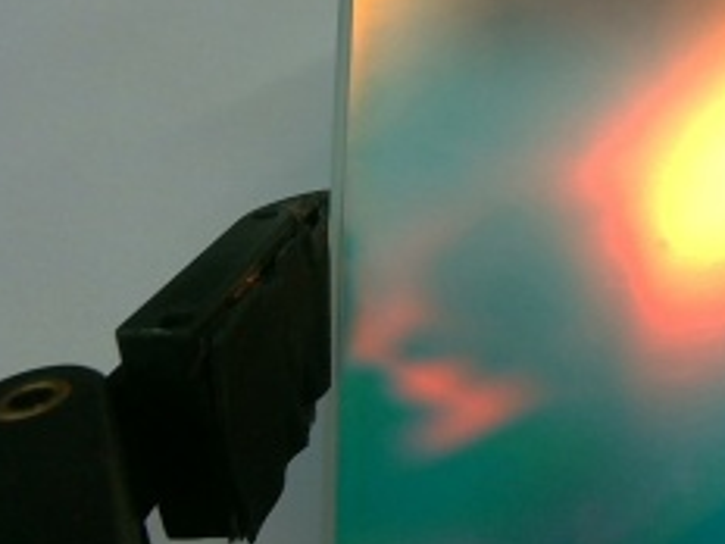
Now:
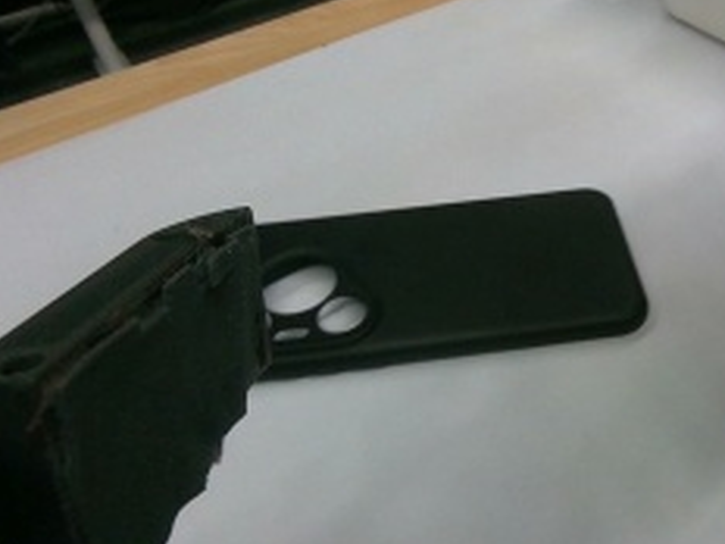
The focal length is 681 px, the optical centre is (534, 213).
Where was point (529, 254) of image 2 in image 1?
out of view
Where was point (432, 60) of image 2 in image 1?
out of view
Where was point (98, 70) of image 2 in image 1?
out of view
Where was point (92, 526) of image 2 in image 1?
on the gripper
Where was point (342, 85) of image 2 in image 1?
out of view
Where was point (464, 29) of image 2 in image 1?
out of view
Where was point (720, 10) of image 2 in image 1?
out of view
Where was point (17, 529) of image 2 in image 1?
on the gripper
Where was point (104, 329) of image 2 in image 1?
on the gripper
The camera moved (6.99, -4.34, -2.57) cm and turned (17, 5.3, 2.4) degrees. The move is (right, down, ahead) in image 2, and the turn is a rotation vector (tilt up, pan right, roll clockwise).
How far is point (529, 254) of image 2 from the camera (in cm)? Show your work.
Match in image 1: out of view, so can't triangulate
Depth by eye ≈ 27.3 cm
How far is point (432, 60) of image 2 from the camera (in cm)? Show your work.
Match in image 1: out of view, so can't triangulate
Depth by eye ≈ 40.8 cm
